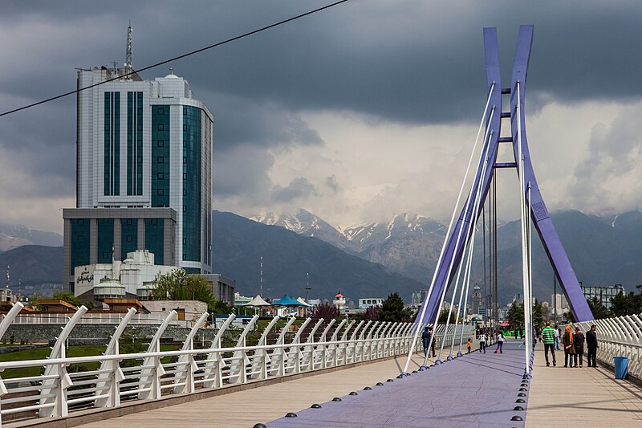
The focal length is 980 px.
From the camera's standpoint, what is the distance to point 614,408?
16844 millimetres

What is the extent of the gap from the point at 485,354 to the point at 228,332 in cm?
2931

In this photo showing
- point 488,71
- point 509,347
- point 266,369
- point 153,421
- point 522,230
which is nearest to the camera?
point 153,421

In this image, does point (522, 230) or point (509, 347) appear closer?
point (522, 230)

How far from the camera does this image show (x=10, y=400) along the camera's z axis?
39.1ft

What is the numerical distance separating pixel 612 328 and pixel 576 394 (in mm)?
15344

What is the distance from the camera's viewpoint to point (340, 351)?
1323 inches

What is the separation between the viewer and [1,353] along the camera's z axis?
201 ft

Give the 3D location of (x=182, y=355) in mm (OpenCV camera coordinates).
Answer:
(-2587, 2640, 18359)

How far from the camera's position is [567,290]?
176 ft

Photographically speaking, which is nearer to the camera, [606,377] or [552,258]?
[606,377]

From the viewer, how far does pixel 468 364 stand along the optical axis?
36.1m

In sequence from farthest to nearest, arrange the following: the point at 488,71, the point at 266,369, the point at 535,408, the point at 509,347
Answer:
the point at 509,347, the point at 488,71, the point at 266,369, the point at 535,408

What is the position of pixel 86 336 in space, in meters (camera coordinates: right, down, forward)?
(-18.43, 9.64, 77.12)

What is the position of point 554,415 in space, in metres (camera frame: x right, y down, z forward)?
(3.65, 3.14, 15.32)

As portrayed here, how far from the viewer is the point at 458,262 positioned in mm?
54188

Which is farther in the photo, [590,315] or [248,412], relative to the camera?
[590,315]

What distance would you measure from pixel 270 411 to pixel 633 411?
599 cm

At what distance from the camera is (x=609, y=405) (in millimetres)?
17625

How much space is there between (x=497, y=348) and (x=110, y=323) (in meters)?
37.2

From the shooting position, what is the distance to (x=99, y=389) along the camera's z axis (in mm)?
14336

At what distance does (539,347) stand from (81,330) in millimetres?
35688

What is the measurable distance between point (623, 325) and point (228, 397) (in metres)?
15.6
